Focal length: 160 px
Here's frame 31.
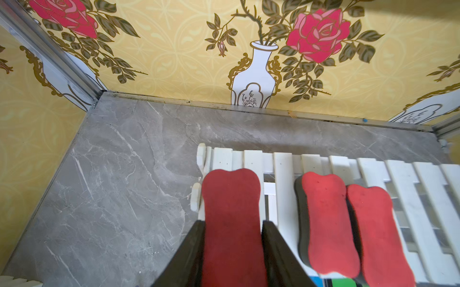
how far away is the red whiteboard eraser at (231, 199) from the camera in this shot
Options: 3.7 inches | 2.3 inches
3.7 inches
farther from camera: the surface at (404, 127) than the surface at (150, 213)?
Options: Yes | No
Yes
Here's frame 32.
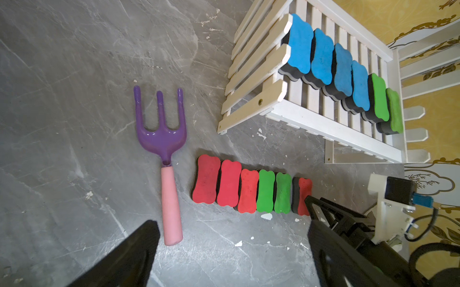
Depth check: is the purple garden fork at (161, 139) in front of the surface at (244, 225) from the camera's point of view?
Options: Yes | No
Yes
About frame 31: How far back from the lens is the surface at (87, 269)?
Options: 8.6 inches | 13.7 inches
13.7 inches
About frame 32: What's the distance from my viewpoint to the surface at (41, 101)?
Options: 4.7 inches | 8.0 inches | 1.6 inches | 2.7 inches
8.0 inches
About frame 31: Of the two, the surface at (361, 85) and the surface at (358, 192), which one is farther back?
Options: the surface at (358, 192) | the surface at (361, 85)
the surface at (361, 85)
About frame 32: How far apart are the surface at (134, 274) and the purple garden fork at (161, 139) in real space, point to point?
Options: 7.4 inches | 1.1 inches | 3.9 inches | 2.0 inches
7.4 inches
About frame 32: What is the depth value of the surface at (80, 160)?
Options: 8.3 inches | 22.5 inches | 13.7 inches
8.3 inches
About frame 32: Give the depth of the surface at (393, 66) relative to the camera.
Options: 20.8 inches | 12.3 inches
12.3 inches
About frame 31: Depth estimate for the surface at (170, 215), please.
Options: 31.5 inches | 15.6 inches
15.6 inches
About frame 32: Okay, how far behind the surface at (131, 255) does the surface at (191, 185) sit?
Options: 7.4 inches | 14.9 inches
7.4 inches
